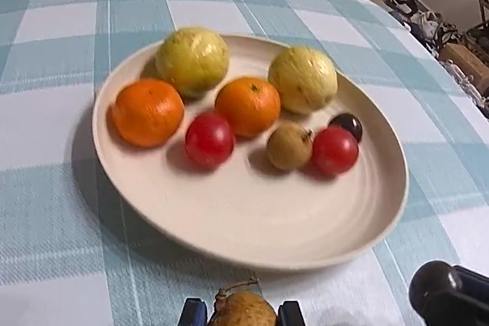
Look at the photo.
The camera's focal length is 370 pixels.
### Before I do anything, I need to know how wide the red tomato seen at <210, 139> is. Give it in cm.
Around 3.2cm, I'd say.

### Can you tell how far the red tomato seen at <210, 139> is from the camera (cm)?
Somewhere near 21.9cm.

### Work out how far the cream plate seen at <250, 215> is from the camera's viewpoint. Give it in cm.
The cream plate seen at <250, 215> sits about 22.6cm away.

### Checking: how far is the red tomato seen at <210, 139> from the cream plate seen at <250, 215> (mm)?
They're about 52mm apart.

